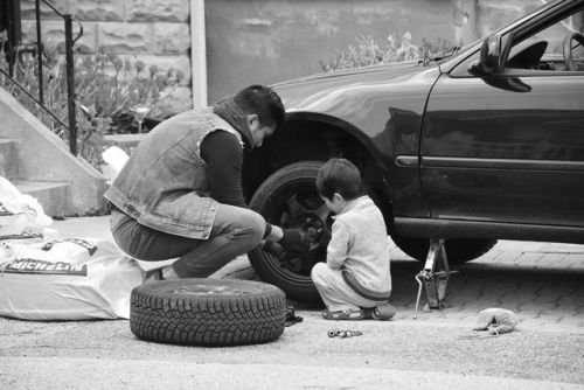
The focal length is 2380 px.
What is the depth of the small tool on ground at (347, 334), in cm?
1101.9
